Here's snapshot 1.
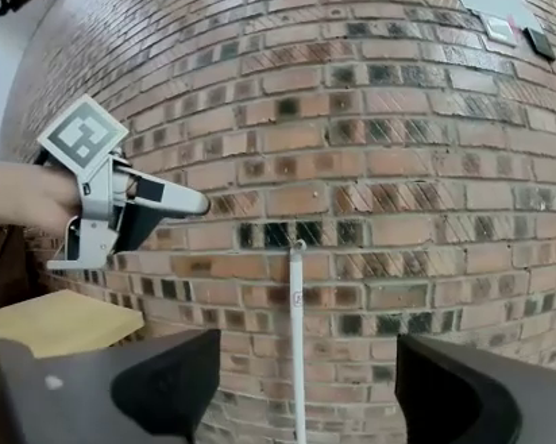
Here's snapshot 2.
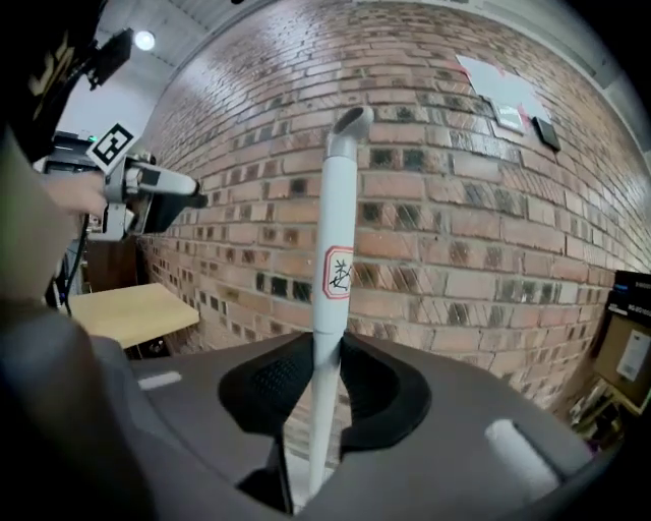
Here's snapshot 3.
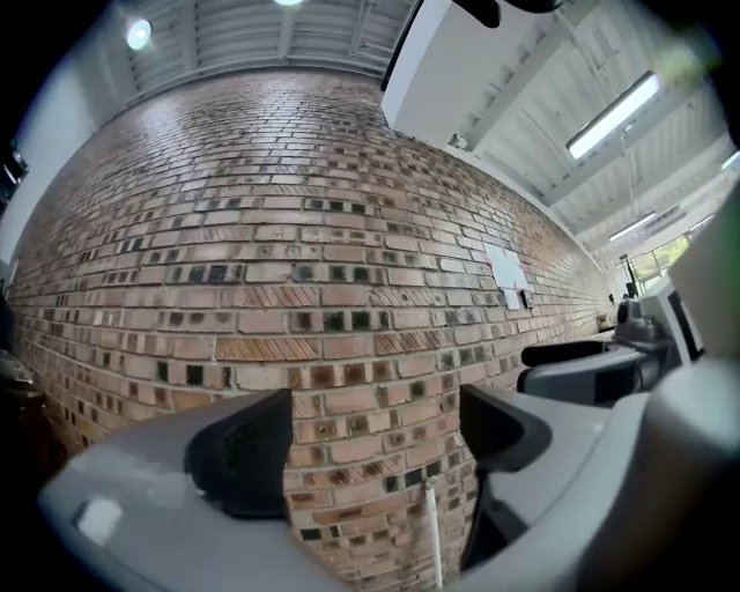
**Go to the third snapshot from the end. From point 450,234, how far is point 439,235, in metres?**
0.022 metres

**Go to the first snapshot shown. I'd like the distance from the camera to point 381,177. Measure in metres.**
0.317 metres

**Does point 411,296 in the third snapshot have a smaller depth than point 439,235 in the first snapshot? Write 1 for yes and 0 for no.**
0

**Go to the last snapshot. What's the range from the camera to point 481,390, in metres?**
0.072 metres

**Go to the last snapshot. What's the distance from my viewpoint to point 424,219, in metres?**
0.604 metres

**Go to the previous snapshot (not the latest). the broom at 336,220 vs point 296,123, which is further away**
Point 296,123

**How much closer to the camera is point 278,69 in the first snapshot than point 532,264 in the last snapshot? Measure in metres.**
0.447 metres

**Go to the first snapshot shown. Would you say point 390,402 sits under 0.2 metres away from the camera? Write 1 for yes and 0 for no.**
0

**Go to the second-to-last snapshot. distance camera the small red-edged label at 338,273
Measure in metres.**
0.093 metres

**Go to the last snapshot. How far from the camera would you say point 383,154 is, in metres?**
0.677 metres

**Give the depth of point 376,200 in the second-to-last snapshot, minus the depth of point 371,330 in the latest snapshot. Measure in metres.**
-0.144 metres

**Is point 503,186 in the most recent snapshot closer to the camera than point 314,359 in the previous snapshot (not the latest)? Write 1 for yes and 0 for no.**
0

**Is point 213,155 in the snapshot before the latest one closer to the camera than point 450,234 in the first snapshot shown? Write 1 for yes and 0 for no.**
0

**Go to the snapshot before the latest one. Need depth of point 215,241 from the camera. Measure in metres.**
0.428 metres

